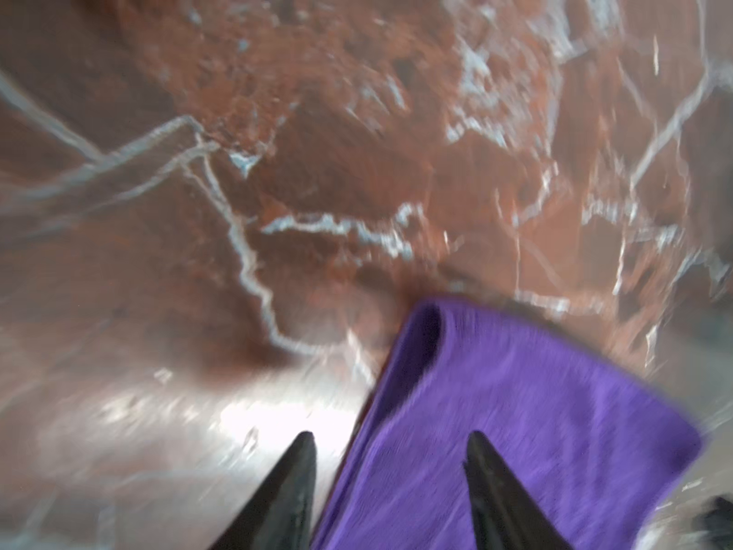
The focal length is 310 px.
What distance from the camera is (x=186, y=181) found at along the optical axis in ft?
0.30

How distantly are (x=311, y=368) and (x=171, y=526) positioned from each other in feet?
0.23

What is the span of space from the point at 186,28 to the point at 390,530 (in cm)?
19.8

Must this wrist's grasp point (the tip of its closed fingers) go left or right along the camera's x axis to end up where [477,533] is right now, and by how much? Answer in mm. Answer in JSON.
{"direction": "right", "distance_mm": 23}

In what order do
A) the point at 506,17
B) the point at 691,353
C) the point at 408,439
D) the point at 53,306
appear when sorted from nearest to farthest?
the point at 53,306 < the point at 506,17 < the point at 408,439 < the point at 691,353

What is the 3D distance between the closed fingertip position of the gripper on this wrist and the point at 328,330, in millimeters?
44

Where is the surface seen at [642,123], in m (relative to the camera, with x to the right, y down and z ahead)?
(0.144, -0.074, 0.149)

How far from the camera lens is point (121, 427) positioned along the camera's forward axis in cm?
10.3

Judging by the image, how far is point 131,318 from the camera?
0.318 ft

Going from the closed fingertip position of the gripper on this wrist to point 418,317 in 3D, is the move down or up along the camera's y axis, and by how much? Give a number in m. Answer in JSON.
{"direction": "up", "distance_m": 0.034}

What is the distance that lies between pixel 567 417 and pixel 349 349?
0.489 ft

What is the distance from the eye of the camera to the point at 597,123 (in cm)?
13.9

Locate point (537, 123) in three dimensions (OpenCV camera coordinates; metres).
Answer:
(0.074, -0.061, 0.128)

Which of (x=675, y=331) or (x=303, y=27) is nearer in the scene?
(x=303, y=27)

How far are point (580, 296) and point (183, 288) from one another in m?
0.19

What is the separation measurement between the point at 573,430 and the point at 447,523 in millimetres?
94

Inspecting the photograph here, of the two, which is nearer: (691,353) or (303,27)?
(303,27)

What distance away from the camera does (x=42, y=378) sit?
0.09m

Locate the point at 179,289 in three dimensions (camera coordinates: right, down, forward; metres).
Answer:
(-0.056, 0.004, 0.099)

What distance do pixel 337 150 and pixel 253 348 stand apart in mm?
69

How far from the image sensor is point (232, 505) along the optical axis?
0.399ft

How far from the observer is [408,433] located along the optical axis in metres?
0.14

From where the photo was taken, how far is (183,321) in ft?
0.33

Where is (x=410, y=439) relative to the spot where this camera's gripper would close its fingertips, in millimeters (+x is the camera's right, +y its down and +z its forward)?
(14, 21, 48)

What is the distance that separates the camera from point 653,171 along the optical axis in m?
0.16

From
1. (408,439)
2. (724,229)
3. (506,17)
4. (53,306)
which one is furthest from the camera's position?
(724,229)
